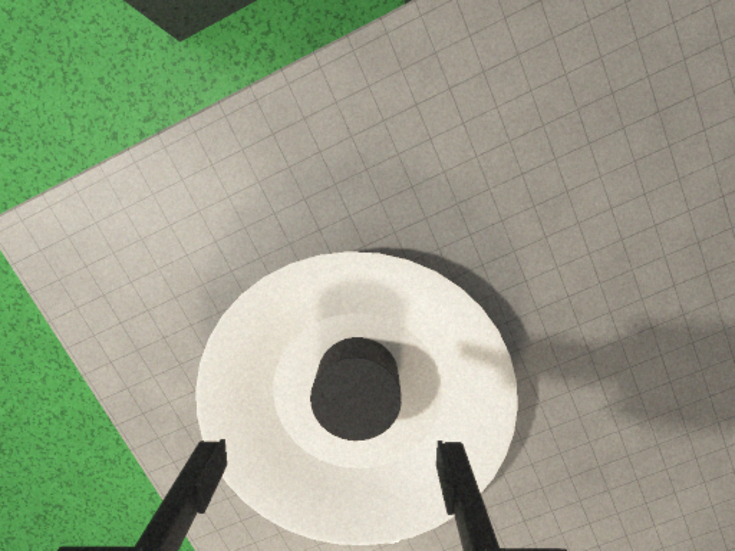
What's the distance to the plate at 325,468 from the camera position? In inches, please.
About 10.3 inches.
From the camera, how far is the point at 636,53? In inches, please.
About 8.4 inches.
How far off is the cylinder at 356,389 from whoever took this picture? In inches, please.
About 8.6 inches.
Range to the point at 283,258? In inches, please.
About 9.4 inches.
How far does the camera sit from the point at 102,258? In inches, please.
About 9.5 inches.
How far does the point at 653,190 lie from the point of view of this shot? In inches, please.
About 9.0 inches.
